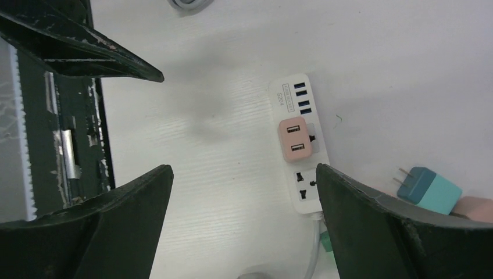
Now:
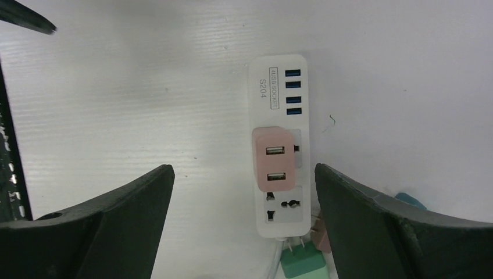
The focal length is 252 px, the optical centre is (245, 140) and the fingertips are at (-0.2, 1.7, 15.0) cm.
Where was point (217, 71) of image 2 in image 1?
[247, 97]
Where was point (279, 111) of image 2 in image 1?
[295, 112]
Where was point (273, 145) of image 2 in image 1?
[291, 126]
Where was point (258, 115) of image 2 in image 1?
[280, 117]
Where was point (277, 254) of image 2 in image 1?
[316, 235]
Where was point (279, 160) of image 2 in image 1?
[297, 135]
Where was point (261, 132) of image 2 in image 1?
[283, 123]
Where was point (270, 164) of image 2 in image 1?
[291, 139]
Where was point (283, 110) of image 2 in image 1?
[297, 111]
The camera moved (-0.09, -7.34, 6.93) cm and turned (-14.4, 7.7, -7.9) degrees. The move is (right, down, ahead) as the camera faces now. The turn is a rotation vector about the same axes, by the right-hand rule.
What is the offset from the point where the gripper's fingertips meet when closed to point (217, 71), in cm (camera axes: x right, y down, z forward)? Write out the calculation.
Match in image 1: (247, 97)
Lens distortion: small
Without the rotation = (247, 97) rotated by (14.4, -7.7, 7.9) degrees = (223, 25)
Disparity in y = 25 - 71 = -46 px
Pixels from centre = 25 - 140 = -115 px
Depth = (focal length * move down - pixels from centre * move ahead) / disparity = (252 * (-7.34) - (-115) * 6.93) / (-46) = (-1849.68 - (-796.95)) / (-46) = -1052.73 / (-46) = 22.9 cm
Right of the camera = (x - centre x) * depth / focal length = (217 - 245) * 22.9 / 252 = -2.5 cm
Down from the camera = (y - centre y) * depth / focal length = (71 - 140) * 22.9 / 252 = -6.3 cm
Offset = (right, down, depth) - fingertips = (-2.5, -6.3, 22.9) - (-0.2, 1.7, 15.0) = (-2.3, -8.0, 7.9) cm
Would the fingertips close on that exact spot? no
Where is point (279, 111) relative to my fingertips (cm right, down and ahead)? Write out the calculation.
Match in image 1: (295, 112)
Lens distortion: small
Without the rotation = (295, 112) rotated by (14.4, -7.7, 7.9) degrees = (270, 51)
Disparity in y = 51 - 111 = -60 px
Pixels from centre = 51 - 140 = -89 px
Depth = (focal length * move down - pixels from centre * move ahead) / disparity = (252 * (-7.34) - (-89) * 6.93) / (-60) = (-1849.68 - (-616.77)) / (-60) = -1232.91 / (-60) = 20.5 cm
Right of the camera = (x - centre x) * depth / focal length = (279 - 245) * 20.5 / 252 = 2.8 cm
Down from the camera = (y - centre y) * depth / focal length = (111 - 140) * 20.5 / 252 = -2.4 cm
Offset = (right, down, depth) - fingertips = (2.8, -2.4, 20.5) - (-0.2, 1.7, 15.0) = (3.0, -4.1, 5.5) cm
Would the fingertips close on that exact spot? no
